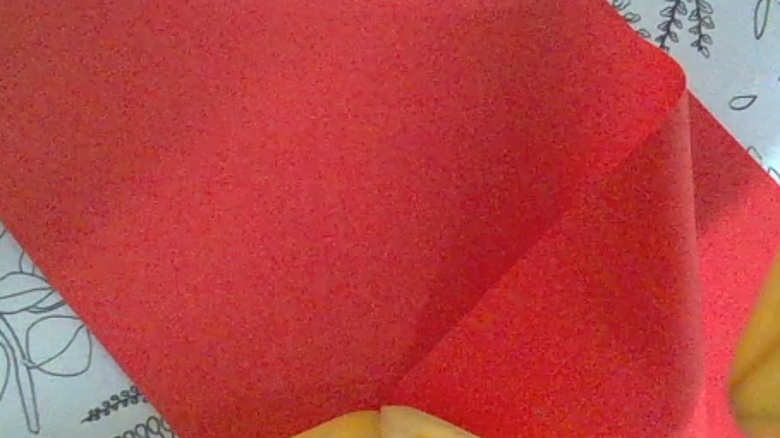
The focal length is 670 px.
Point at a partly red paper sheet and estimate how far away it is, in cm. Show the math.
Pixel: (282, 90)
Edges: (151, 398), (611, 11)
Size in the image = √((611 − 151)² + (398 − 11)²) = 601 px
True size ≈ 9.8 cm
Distance = focal length × true size / size in the image = 670 × 9.8 / 601 = 10.9 cm
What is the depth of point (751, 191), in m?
0.113
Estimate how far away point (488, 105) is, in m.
0.110
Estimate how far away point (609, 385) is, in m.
0.098
